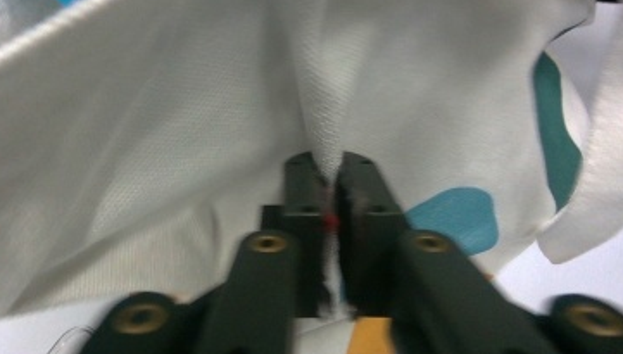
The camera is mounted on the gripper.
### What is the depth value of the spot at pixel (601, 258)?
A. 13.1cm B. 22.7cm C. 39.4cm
B

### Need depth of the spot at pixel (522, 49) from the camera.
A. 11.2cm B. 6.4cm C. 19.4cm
C

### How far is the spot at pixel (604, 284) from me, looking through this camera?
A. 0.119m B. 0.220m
B

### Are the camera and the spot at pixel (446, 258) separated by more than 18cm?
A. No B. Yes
A

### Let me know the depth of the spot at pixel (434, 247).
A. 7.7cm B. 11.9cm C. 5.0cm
A

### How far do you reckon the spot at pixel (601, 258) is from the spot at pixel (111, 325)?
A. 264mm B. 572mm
A

